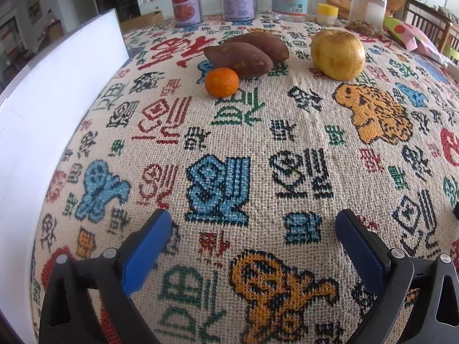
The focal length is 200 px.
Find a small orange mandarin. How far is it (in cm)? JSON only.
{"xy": [221, 82], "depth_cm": 16.6}
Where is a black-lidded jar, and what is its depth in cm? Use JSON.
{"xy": [367, 8], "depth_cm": 28.8}
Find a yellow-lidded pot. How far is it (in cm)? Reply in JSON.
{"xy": [328, 14], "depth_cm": 32.2}
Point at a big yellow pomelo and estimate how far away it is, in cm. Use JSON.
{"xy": [338, 54], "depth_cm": 16.9}
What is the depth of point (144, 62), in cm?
24.8
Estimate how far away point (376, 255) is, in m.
0.062
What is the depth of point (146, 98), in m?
0.188
